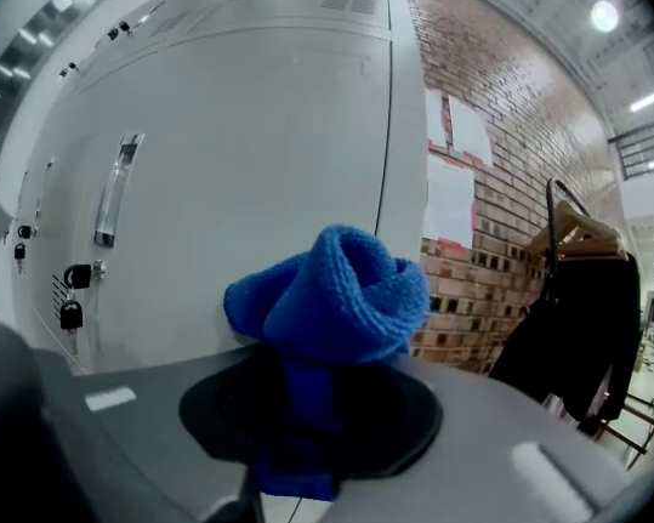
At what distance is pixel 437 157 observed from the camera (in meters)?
0.547

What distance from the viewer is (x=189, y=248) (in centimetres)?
10.1

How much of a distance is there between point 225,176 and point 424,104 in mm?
158

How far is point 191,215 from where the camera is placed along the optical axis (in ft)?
0.329

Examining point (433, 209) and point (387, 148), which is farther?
point (433, 209)

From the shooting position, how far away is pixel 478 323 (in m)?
0.568

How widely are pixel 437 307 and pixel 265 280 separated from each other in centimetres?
63.0

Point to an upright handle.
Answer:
(115, 188)

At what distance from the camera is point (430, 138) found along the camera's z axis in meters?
0.546

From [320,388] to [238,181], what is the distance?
0.126 metres

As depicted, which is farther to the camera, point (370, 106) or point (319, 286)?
point (370, 106)

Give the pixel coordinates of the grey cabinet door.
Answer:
[252, 183]

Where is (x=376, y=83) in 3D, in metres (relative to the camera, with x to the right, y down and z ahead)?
(0.041, -0.137, 0.104)

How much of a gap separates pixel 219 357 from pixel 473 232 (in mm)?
767

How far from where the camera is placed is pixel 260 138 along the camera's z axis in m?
0.101

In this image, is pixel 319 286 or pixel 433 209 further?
pixel 433 209

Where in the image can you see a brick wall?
(502, 204)

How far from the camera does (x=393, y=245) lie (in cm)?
10.7

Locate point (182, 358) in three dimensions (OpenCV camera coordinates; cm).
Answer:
(-10.2, 7.2, 10.2)

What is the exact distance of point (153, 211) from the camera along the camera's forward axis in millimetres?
98

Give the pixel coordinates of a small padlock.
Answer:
[74, 279]

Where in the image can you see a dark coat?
(579,316)
